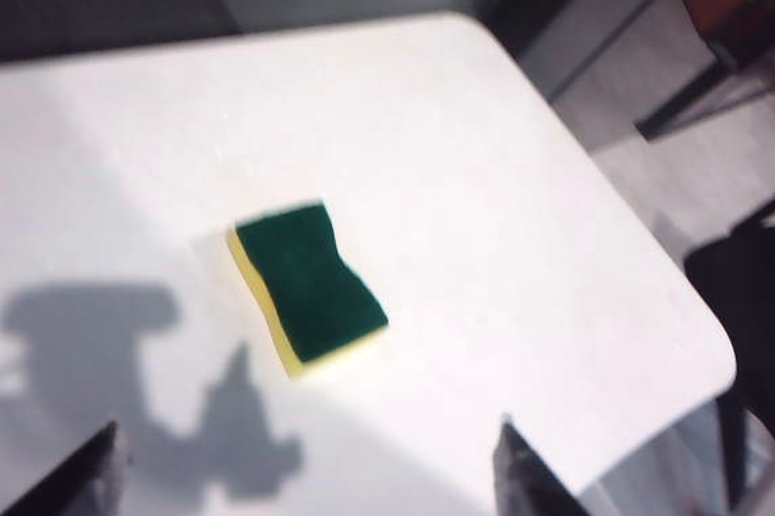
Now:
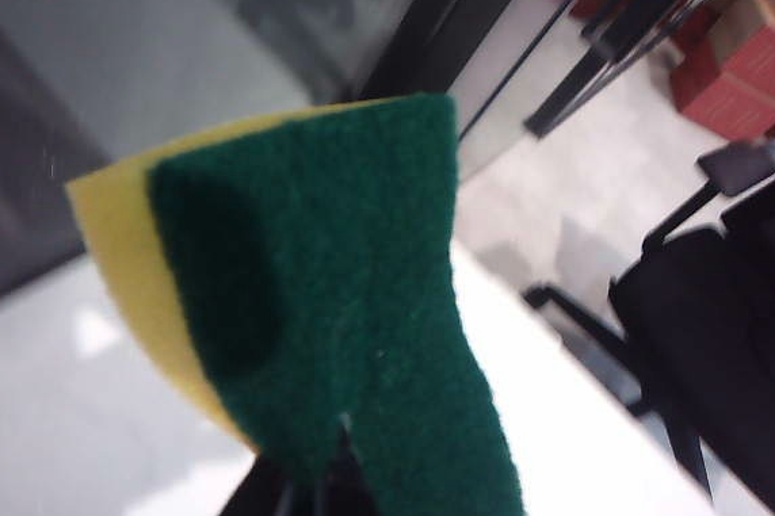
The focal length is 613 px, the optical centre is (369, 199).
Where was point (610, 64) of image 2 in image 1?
[733, 79]
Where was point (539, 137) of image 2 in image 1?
[648, 138]
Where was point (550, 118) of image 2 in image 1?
[662, 121]
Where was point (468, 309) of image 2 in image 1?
[549, 149]
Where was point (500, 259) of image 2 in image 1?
hidden
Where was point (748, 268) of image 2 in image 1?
out of view
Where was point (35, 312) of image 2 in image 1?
[264, 49]
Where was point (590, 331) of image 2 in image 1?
hidden
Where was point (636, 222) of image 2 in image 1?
hidden
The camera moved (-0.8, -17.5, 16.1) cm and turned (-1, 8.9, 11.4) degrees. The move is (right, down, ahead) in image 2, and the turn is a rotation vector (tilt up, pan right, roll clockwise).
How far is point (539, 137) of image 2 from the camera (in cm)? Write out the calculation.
Match in image 1: (648, 138)
Lens distortion: small
With the camera's turn undone = (648, 138) rotated by (1, -8.9, -11.4) degrees = (524, 89)
Disparity in y = 89 - 137 = -48 px
Pixels from centre = 89 - 199 = -110 px
Depth = (focal length * move down - pixels from centre * move ahead) / disparity = (613 * (-17.5) - (-110) * 16.1) / (-48) = (-10727.5 - (-1771)) / (-48) = -8956.5 / (-48) = 186.6 cm
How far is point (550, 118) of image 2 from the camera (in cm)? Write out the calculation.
Match in image 1: (662, 121)
Lens distortion: small
With the camera's turn undone = (662, 121) rotated by (1, -8.9, -11.4) degrees = (533, 71)
Disparity in y = 71 - 118 = -47 px
Pixels from centre = 71 - 199 = -128 px
Depth = (focal length * move down - pixels from centre * move ahead) / disparity = (613 * (-17.5) - (-128) * 16.1) / (-47) = (-10727.5 - (-2060.8)) / (-47) = -8666.7 / (-47) = 184.4 cm
